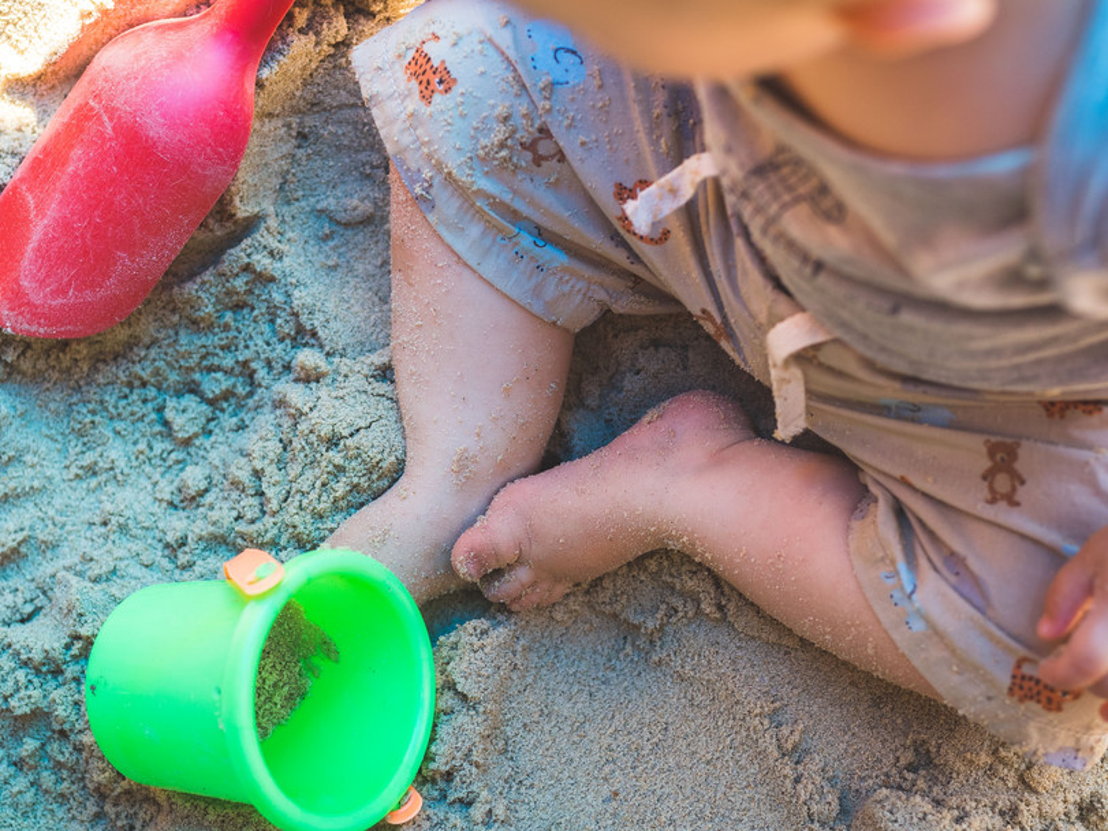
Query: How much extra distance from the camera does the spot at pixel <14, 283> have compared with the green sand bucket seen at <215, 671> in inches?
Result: 4.5
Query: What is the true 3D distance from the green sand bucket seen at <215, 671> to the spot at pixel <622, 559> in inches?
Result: 7.4
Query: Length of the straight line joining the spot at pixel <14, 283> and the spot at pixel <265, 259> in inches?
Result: 4.5
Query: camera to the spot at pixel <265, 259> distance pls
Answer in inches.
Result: 31.1
